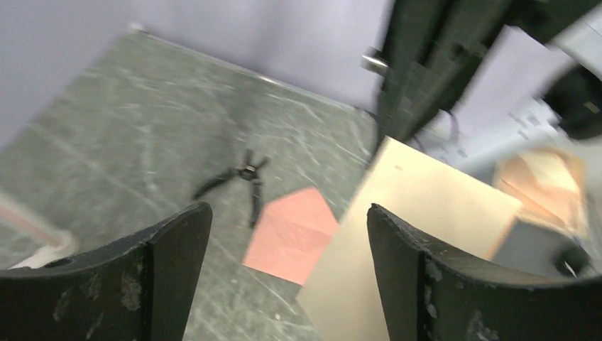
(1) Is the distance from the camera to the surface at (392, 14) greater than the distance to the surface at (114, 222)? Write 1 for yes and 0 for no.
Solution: 0
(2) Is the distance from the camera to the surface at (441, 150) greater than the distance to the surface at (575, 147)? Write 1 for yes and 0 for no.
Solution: 0
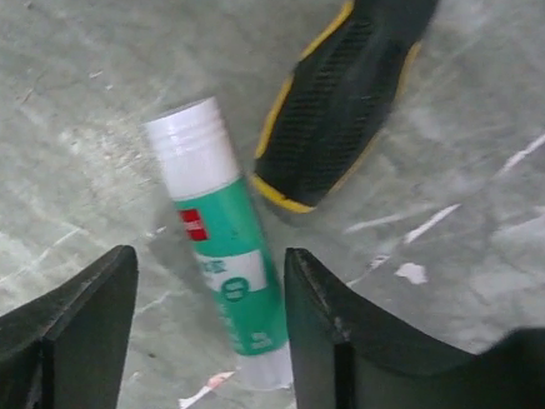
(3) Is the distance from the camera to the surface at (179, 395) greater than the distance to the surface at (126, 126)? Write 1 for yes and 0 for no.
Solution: 1
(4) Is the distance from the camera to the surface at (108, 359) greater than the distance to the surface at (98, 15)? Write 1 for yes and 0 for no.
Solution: 0
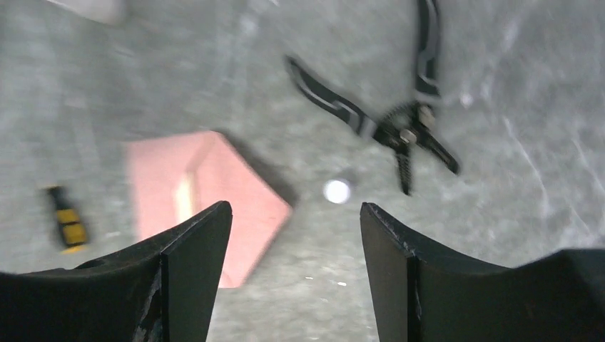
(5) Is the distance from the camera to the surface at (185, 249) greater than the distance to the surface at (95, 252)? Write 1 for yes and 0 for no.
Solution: 0
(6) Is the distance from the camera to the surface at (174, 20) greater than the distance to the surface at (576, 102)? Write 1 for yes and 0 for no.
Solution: 1
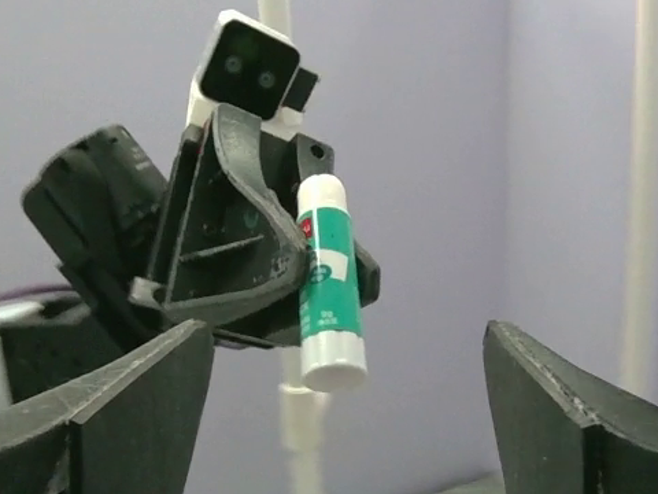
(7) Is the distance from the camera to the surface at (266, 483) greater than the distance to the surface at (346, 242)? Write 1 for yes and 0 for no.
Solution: 1
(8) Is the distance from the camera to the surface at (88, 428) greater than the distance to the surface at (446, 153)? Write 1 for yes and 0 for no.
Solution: 0
